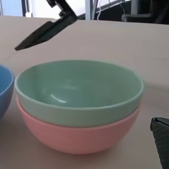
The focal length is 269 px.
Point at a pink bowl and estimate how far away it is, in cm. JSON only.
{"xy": [77, 133], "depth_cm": 25.0}
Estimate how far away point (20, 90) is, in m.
0.300
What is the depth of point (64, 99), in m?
0.351
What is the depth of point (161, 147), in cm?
9.8
